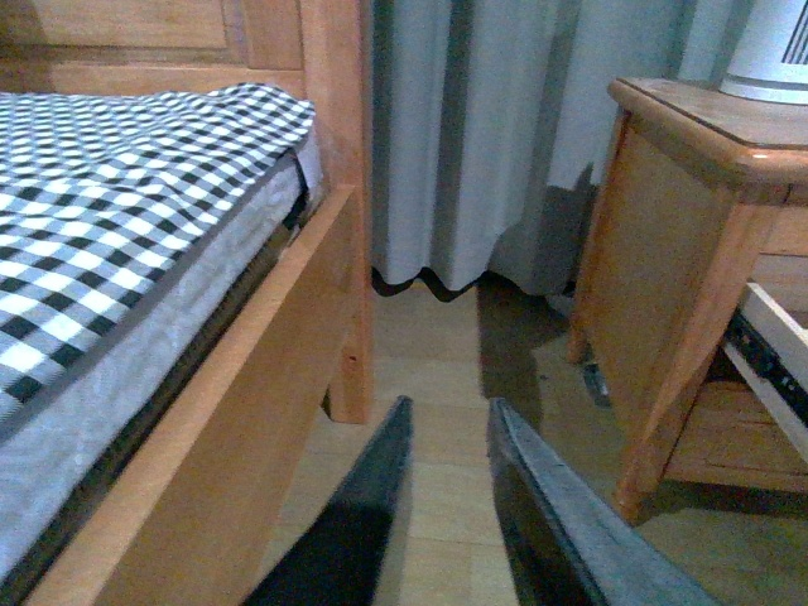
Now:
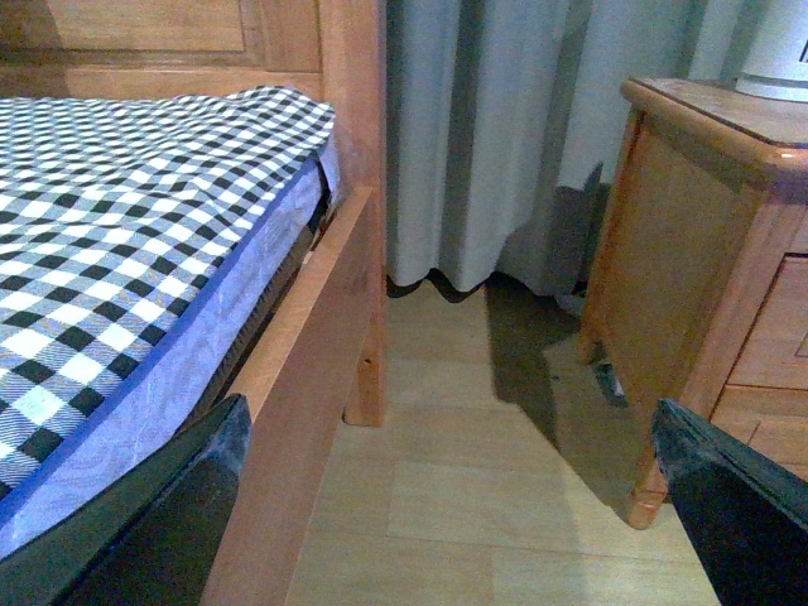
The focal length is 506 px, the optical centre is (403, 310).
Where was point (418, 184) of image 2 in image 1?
[409, 183]
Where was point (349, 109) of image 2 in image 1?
[330, 106]
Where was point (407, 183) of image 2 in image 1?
[397, 182]
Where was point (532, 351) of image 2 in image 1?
[521, 351]
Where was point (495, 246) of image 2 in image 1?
[486, 246]
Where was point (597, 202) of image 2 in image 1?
[587, 203]
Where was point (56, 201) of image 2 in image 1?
[19, 194]
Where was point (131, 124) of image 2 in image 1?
[110, 119]
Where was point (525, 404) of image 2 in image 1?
[511, 403]
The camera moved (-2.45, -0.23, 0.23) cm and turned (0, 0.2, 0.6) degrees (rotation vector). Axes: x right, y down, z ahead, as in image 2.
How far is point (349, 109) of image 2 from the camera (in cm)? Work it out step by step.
Match in image 1: (330, 106)
Lens distortion: small
Corrected for the turn = (330, 106) rotated by (0, -0.2, -0.6) degrees = (326, 107)
Shift in x = 326 - 349 = -23 px
Pixels from centre = 326 - 403 = -77 px
Depth = (focal length * move right - pixels from centre * move ahead) / shift = (506 * (-2.45) - (-77) * 0.23) / (-23) = (-1239.7 - (-17.71)) / (-23) = -1221.99 / (-23) = 53.1 cm
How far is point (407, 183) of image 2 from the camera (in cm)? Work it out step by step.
Match in image 1: (397, 182)
Lens distortion: small
Corrected for the turn = (397, 182) rotated by (0, -0.2, -0.6) degrees = (394, 182)
Shift in x = 394 - 407 = -13 px
Pixels from centre = 394 - 403 = -9 px
Depth = (focal length * move right - pixels from centre * move ahead) / shift = (506 * (-2.45) - (-9) * 0.23) / (-13) = (-1239.7 - (-2.07)) / (-13) = -1237.63 / (-13) = 95.2 cm
